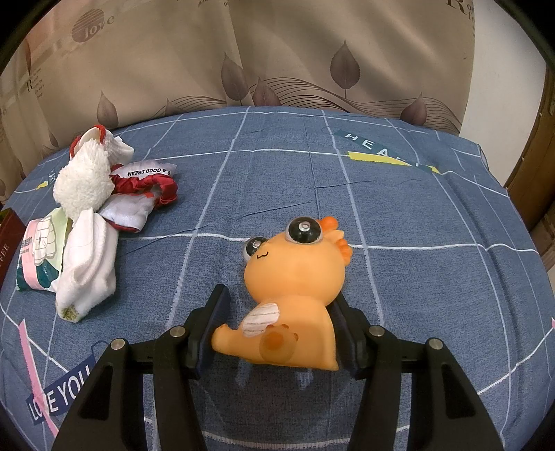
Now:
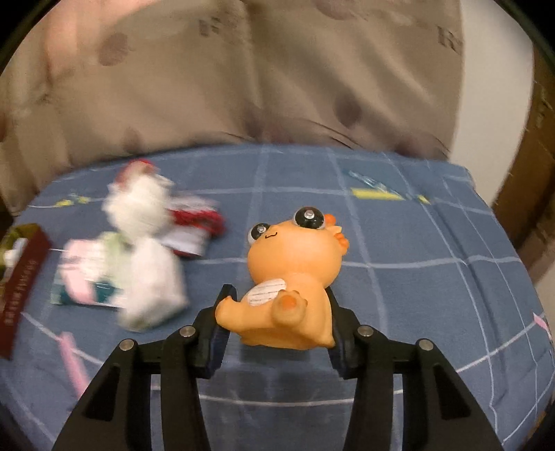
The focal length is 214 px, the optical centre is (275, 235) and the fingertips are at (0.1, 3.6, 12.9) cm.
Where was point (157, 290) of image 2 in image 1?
[86, 273]
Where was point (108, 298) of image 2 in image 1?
[52, 282]
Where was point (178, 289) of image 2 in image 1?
[107, 272]
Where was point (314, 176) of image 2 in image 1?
[302, 138]
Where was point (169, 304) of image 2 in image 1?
[96, 290]
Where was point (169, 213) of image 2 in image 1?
[117, 181]
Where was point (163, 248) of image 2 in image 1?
[102, 222]
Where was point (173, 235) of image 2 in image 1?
[118, 206]
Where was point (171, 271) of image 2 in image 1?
[105, 249]
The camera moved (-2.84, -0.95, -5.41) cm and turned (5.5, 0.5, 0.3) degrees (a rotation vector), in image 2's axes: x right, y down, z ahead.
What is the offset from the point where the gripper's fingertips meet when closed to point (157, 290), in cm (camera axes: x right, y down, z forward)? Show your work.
In image 1: (86, 273)
Lens distortion: too large to triangulate
Depth ≈ 13.6 cm
Right of the camera ≈ -8.7 cm
Down from the camera ≈ 4.0 cm
Offset = (right, down, depth) - fingertips = (-8.7, 4.0, 13.6) - (0.1, 3.6, 12.9) = (-8.8, 0.4, 0.7) cm
Between the fingers? no
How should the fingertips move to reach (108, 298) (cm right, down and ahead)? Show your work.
In image 1: (52, 282)
Lens distortion: too large to triangulate
Depth ≈ 14.2 cm
Right of the camera ≈ -15.0 cm
Down from the camera ≈ 5.6 cm
Offset = (right, down, depth) - fingertips = (-15.0, 5.6, 14.2) - (0.1, 3.6, 12.9) = (-15.1, 2.0, 1.3) cm
Between the fingers? no
